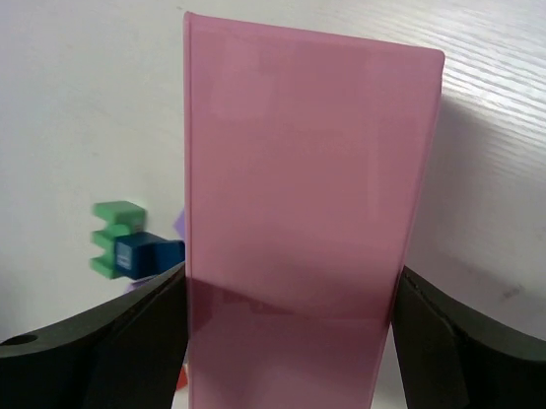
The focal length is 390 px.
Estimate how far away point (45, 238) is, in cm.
43.0
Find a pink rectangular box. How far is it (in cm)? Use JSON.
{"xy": [311, 124], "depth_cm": 10.9}
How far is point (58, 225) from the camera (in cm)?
41.1
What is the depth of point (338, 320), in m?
0.13
